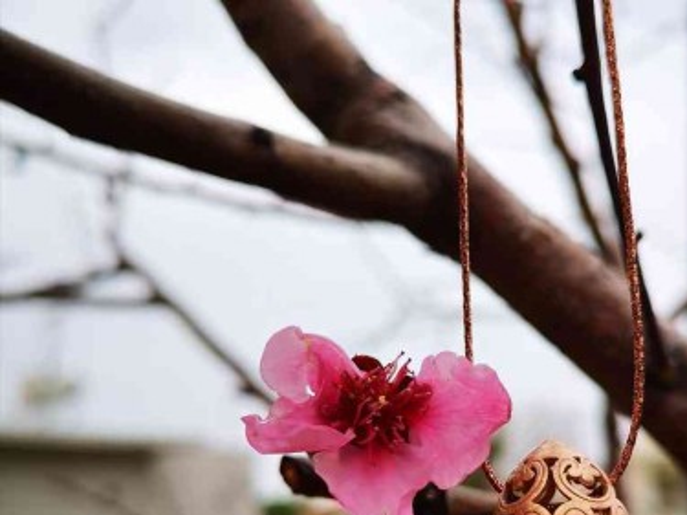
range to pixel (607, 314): 9.1 in.
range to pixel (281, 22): 9.4 in.
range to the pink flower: 7.5 in.
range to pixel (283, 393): 7.3 in.
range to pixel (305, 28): 9.4 in.
